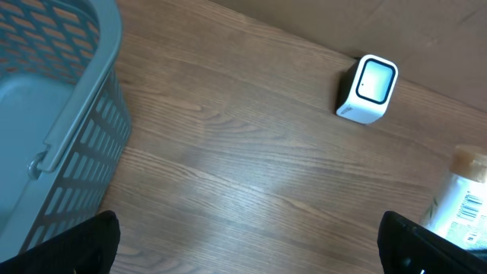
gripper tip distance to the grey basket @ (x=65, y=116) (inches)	7
